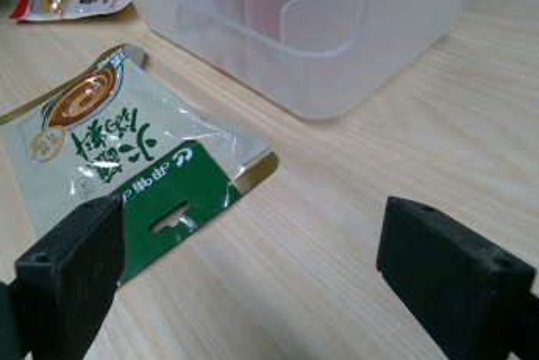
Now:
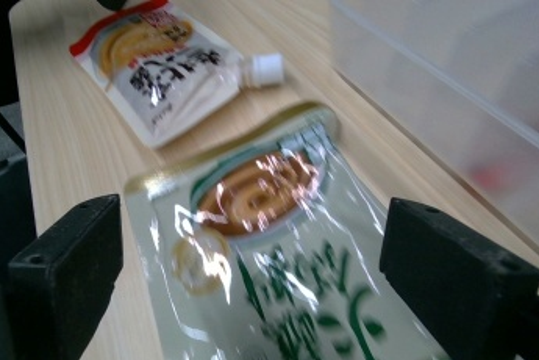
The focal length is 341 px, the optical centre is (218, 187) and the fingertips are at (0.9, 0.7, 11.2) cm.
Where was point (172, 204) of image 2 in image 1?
[30, 121]
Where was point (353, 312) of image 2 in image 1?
[139, 138]
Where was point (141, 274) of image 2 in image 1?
[9, 167]
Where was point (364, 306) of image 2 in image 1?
[145, 132]
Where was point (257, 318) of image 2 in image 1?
[83, 161]
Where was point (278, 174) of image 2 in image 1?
[96, 82]
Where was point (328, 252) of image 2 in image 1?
[125, 113]
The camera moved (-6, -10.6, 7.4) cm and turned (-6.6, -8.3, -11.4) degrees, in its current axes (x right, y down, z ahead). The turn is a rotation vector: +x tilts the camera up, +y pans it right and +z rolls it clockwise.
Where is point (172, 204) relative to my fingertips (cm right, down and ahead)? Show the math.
In image 1: (30, 121)
Lens distortion: small
Corrected for the turn = (30, 121) rotated by (6.6, 8.3, 11.4) degrees = (104, 54)
Disparity in y = 54 - 204 = -150 px
Pixels from centre = 54 - 187 = -133 px
Depth = (focal length · move down - pixels from centre · move ahead) / disparity = (341 · (-10.6) - (-133) · 7.4) / (-150) = (-3614.6 - (-984.2)) / (-150) = -2630.4 / (-150) = 17.5 cm
Right of the camera = (x - centre x) · depth / focal length = (172 - 218) · 17.5 / 341 = -2.4 cm
Down from the camera = (y - centre y) · depth / focal length = (204 - 187) · 17.5 / 341 = 0.9 cm
Offset = (right, down, depth) - fingertips = (-2.4, 0.9, 17.5) - (0.9, 0.7, 11.2) = (-3.3, 0.2, 6.3) cm
Between the fingers? no
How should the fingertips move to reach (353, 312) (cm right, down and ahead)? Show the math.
In image 1: (139, 138)
Lens distortion: small
Corrected for the turn = (139, 138) rotated by (6.6, 8.3, 11.4) degrees = (203, 89)
Disparity in y = 89 - 312 = -223 px
Pixels from centre = 89 - 187 = -98 px
Depth = (focal length · move down - pixels from centre · move ahead) / disparity = (341 · (-10.6) - (-98) · 7.4) / (-223) = (-3614.6 - (-725.2)) / (-223) = -2889.4 / (-223) = 13.0 cm
Right of the camera = (x - centre x) · depth / focal length = (353 - 218) · 13.0 / 341 = 5.1 cm
Down from the camera = (y - centre y) · depth / focal length = (312 - 187) · 13.0 / 341 = 4.8 cm
Offset = (right, down, depth) - fingertips = (5.1, 4.8, 13.0) - (0.9, 0.7, 11.2) = (4.2, 4.1, 1.8) cm
Between the fingers? no
